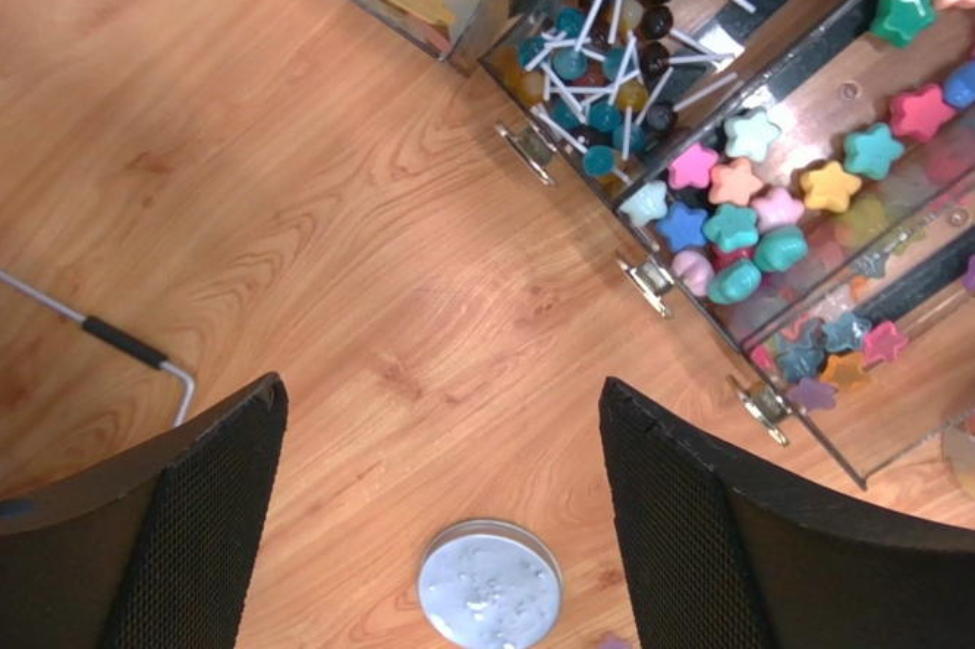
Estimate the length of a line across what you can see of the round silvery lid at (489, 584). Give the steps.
Actual span ≈ 8.3 cm
Endpoints: (420, 584), (562, 584)
Apparent span = 562 - 420 = 142 px
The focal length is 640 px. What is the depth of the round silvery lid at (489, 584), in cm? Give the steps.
Distance from the camera = focal length * actual span / apparent span = 640 * 8.3 / 142 = 37.4 cm
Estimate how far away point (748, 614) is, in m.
0.074
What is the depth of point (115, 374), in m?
0.387
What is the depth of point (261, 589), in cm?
41.1
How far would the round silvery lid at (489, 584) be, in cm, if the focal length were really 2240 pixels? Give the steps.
Distance from the camera = focal length * actual span / apparent span = 2240 * 8.3 / 142 = 130.9 cm
